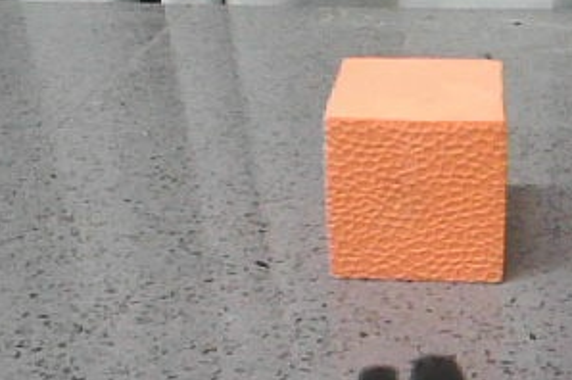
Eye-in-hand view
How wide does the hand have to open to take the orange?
2.3 inches.

